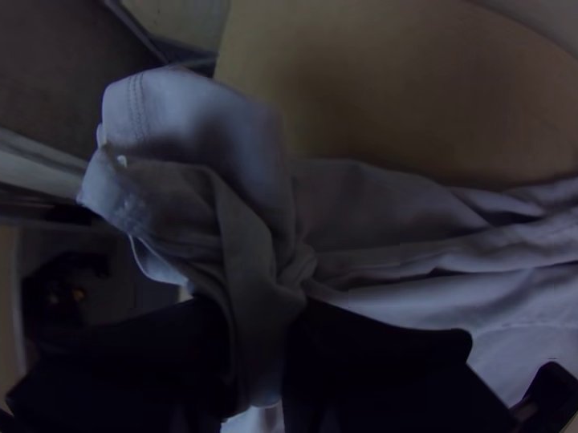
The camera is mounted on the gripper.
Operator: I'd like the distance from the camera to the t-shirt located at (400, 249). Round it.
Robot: 14 cm
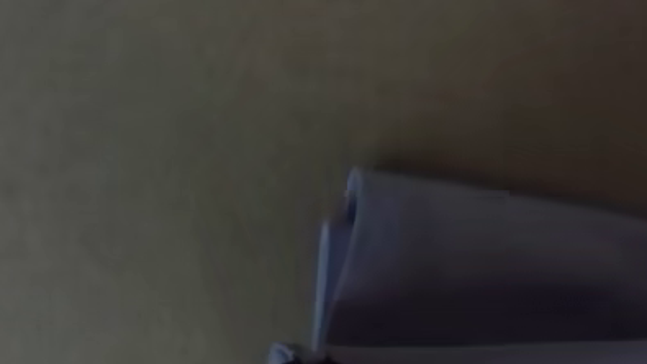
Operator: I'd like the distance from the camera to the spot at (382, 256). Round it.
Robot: 16 cm
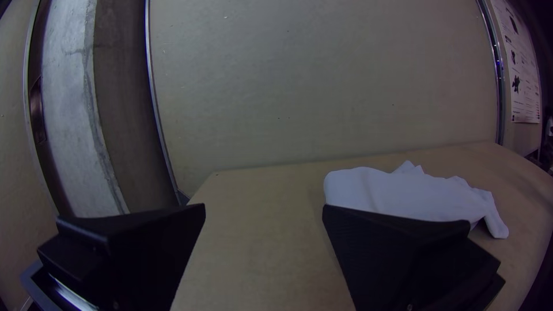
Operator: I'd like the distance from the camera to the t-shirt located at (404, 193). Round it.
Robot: 27 cm
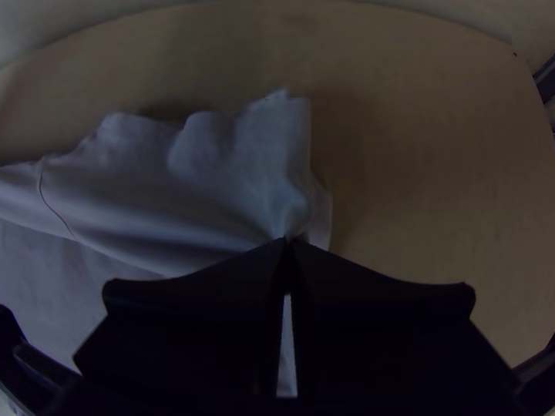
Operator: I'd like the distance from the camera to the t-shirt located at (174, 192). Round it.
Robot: 15 cm
